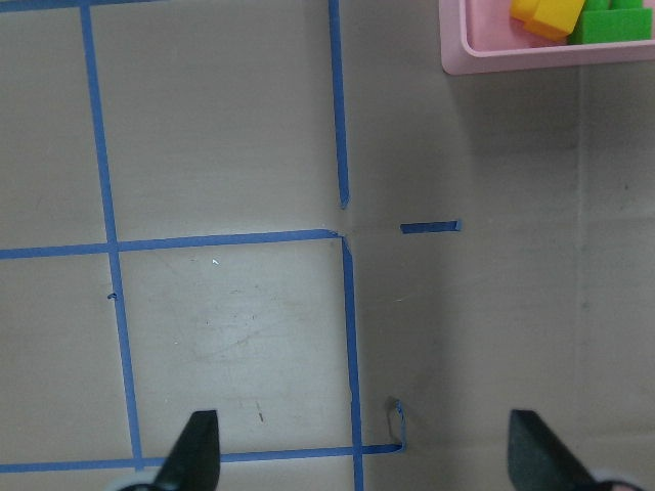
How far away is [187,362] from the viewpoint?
505 mm

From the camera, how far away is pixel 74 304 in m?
0.50

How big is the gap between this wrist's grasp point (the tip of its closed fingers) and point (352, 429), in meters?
0.38

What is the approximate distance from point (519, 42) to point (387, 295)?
282 millimetres

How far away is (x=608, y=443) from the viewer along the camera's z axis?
1.698ft

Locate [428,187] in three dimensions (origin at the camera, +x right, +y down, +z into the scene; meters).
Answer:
(0.098, -0.058, 0.481)

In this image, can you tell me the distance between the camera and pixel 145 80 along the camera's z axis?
1.534 feet

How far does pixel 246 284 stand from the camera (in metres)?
0.49

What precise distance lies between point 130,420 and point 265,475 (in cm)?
15.9

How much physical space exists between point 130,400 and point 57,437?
3.66 inches

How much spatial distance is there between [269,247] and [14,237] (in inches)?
10.37

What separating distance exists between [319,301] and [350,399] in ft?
0.37

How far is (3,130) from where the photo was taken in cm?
47.4

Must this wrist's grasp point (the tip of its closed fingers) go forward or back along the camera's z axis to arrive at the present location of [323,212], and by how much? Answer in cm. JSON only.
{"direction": "forward", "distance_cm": 32.4}

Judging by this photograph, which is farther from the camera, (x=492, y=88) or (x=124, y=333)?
(x=124, y=333)

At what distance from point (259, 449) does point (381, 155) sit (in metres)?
0.34

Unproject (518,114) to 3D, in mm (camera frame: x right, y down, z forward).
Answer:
(186, -130, 472)

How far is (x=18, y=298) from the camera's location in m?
0.49

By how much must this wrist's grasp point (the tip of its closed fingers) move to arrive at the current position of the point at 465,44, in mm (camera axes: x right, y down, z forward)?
(95, -220, 220)

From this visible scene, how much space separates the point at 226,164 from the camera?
0.48 meters

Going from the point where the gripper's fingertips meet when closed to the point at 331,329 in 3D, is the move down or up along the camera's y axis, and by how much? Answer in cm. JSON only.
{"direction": "down", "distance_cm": 3.2}

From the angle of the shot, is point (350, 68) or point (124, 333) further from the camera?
point (124, 333)

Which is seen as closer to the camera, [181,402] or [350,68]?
[350,68]

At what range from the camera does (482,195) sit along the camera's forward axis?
0.48 metres

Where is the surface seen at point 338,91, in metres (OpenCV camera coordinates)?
(0.006, -0.152, 0.469)
